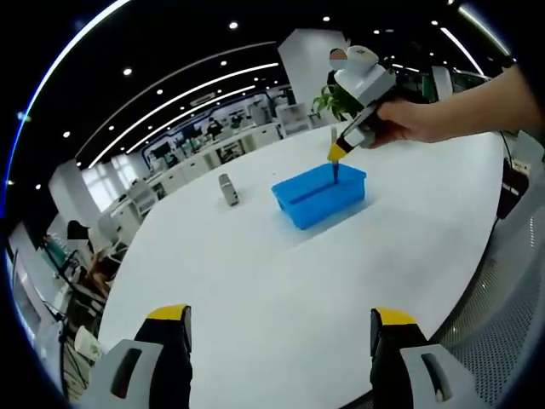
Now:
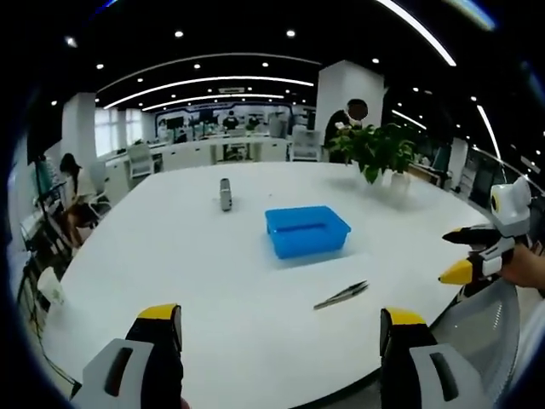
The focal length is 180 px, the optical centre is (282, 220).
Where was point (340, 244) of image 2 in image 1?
[360, 193]
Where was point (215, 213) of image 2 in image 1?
[224, 211]
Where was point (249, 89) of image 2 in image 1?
[219, 91]
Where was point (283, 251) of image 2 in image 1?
[304, 221]
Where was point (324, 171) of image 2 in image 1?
[320, 134]
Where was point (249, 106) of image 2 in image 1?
[226, 107]
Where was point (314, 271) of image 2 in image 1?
[342, 230]
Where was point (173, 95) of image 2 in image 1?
[149, 127]
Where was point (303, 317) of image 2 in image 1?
[346, 284]
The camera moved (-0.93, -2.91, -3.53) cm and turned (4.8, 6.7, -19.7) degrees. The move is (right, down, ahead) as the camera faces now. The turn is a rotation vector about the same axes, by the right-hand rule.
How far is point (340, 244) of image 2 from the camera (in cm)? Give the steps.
Match in image 1: (360, 193)
Lens distortion: too large to triangulate
Depth by eye ≈ 38.6 cm
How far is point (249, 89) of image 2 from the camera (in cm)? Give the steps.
Match in image 1: (219, 91)
Lens distortion: too large to triangulate
Depth by eye ≈ 444.8 cm
